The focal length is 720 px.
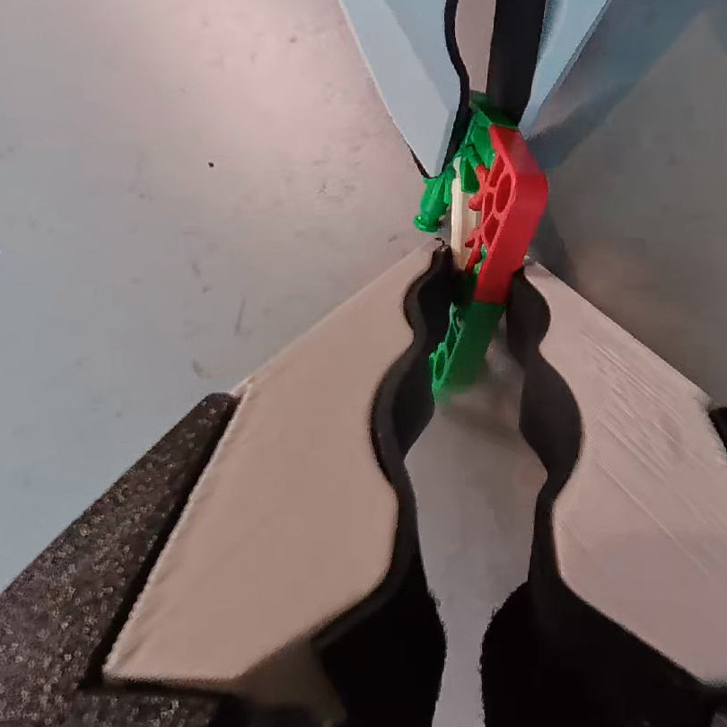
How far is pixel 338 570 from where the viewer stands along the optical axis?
0.075 meters

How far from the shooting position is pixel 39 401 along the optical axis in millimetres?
238

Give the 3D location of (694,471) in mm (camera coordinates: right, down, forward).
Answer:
(40, 13, 80)

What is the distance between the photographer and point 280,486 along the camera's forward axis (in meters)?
0.087

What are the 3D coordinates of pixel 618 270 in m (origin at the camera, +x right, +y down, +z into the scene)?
(0.053, -0.019, 0.139)

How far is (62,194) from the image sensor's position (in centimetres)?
24.3

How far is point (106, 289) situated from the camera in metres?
0.227

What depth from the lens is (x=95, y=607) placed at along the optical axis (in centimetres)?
7.6

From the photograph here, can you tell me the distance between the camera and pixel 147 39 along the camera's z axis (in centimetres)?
22.9

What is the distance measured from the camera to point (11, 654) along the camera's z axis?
73mm

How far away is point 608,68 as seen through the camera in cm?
14.5
